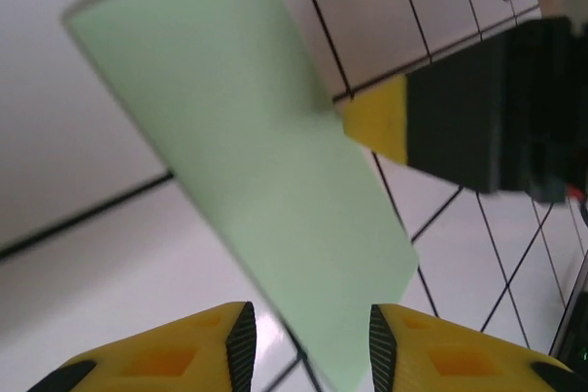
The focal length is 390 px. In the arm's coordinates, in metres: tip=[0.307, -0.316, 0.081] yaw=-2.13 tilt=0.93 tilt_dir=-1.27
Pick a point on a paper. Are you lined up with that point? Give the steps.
Paper: at (199, 52)
Going straight down, the gripper lands at: (188, 296)
Error right in the image ≈ -0.002 m
Error up in the image ≈ 0.100 m
Image right, in the arm's axes = (cos(yaw), sin(yaw)) = (cos(-2.13), sin(-2.13)) = (-0.531, -0.848)
Image up, in the arm's axes = (-sin(yaw), cos(yaw)) = (0.848, -0.531)
Move = error right · image right + error up · image up = -0.002 · (-0.531, -0.848) + 0.100 · (0.848, -0.531) = (0.086, -0.051) m
Target = tip + move = (0.307, -0.316) + (0.086, -0.051) = (0.393, -0.367) m
Length of the move = √(0.086² + (-0.051)²) = 0.100 m
Lined up (within 0.02 m)? 0.100 ≥ 0.02, so no
